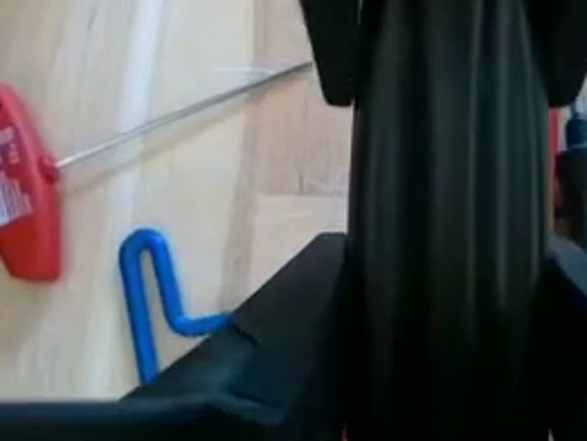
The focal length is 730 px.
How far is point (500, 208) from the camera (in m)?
0.090
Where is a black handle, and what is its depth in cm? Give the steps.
Position in the image: (385, 345)
Opposite edges: (349, 217), (549, 217)
Span in the image = 549 - 349 = 200 px
True span ≈ 2.6 cm
Distance = focal length · true span / span in the image = 730 · 2.6 / 200 = 9.5 cm
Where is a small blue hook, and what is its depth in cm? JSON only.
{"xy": [138, 302], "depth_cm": 24.2}
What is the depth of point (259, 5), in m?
0.277
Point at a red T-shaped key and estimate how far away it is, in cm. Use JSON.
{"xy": [16, 176], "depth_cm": 25.0}
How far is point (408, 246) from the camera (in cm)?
8.9
